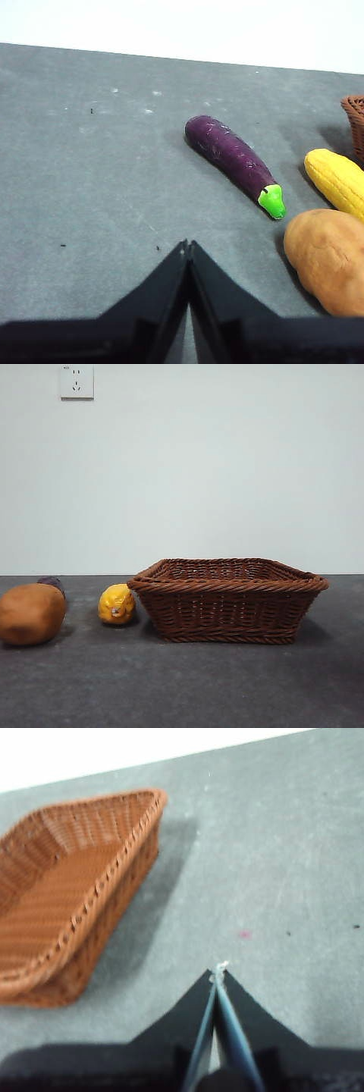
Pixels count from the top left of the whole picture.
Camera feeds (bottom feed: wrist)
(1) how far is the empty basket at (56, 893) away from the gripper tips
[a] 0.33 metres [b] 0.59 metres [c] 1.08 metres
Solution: [a]
